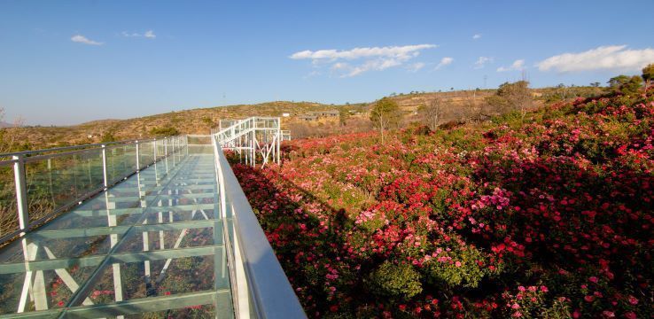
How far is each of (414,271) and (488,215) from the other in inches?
104

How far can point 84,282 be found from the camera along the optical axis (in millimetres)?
2172

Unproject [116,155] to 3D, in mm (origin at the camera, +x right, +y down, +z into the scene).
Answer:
(-4272, -81, 6895)

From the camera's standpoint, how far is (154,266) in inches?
94.4

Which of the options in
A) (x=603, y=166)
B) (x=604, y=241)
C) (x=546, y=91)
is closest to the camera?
(x=604, y=241)

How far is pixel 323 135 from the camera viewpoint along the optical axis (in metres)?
34.4

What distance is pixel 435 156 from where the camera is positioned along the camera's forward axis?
37.1 ft

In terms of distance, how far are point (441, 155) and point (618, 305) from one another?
7.69 meters

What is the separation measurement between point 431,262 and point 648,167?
205 inches

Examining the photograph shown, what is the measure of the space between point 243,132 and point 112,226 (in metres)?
12.2

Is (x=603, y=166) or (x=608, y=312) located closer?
(x=608, y=312)

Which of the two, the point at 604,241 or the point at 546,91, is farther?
the point at 546,91

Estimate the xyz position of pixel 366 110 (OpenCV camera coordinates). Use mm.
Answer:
(8707, -10859, 75000)

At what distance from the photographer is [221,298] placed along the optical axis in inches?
71.2

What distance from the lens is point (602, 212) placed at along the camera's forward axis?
238 inches

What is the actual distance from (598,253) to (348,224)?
13.7ft

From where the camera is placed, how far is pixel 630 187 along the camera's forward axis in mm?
6457

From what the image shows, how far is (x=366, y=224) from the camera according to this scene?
701cm

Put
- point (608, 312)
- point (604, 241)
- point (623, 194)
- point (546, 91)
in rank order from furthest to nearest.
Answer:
1. point (546, 91)
2. point (623, 194)
3. point (604, 241)
4. point (608, 312)

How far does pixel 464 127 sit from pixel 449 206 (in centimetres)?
925

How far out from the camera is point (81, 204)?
4.86 metres

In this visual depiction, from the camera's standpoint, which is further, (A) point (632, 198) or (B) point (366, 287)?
(A) point (632, 198)

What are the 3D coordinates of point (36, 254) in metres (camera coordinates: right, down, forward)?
(-2.38, 0.78, 2.78)
